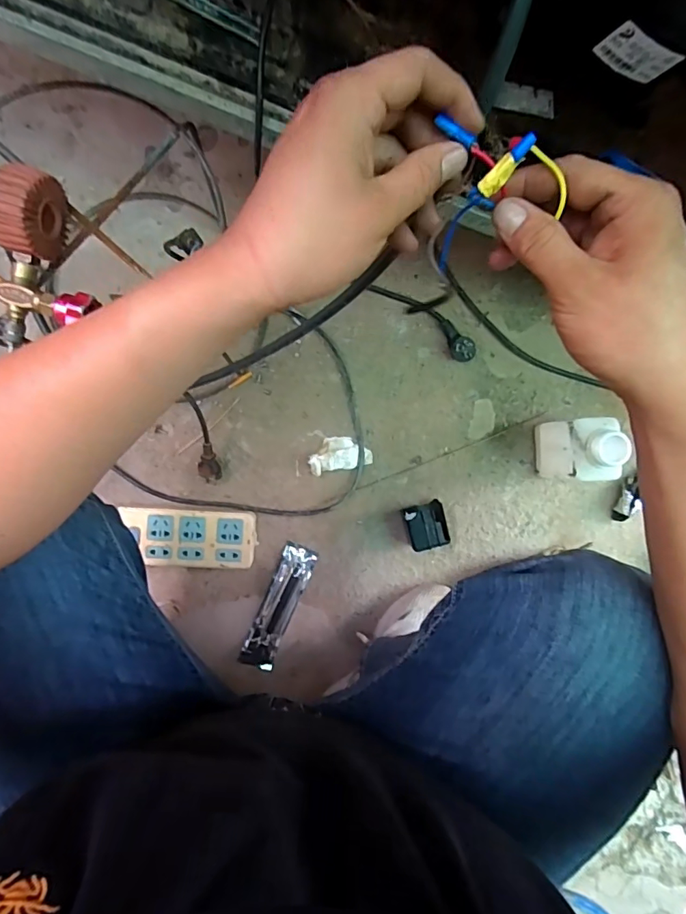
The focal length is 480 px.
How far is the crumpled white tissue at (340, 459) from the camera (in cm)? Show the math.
Edges: (307, 463), (370, 450)
Actual span ≈ 9.3 cm
Apparent span = √((370 - 307)² + (463 - 450)²) = 64 px
Distance from the camera = focal length · actual span / apparent span = 480 · 9.3 / 64 = 69.8 cm
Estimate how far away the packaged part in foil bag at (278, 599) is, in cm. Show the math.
Edges: (303, 547), (253, 667)
Actual span ≈ 18.6 cm
Apparent span = √((303 - 253)² + (667 - 547)²) = 130 px
Distance from the camera = focal length · actual span / apparent span = 480 · 18.6 / 130 = 68.7 cm
